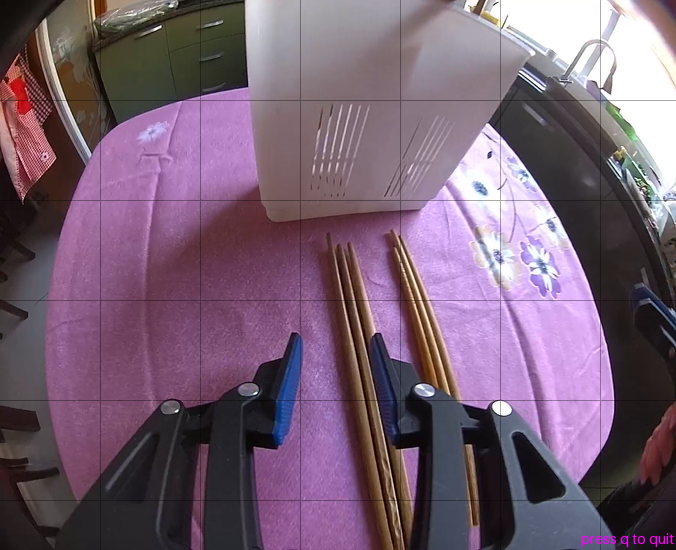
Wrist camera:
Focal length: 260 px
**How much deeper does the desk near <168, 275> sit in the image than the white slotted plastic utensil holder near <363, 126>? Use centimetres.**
About 3.9 cm

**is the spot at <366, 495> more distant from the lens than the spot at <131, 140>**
No

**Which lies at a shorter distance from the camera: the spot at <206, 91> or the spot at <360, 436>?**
The spot at <360, 436>

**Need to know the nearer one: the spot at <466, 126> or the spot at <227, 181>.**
The spot at <466, 126>

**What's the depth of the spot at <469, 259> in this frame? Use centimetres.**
About 19.5 cm

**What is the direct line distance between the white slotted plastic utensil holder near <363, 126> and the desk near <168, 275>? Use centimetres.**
About 15.3 cm

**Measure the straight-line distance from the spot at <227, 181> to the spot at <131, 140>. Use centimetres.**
About 17.3 cm

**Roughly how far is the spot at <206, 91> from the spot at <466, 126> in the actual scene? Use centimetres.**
About 168.6 cm

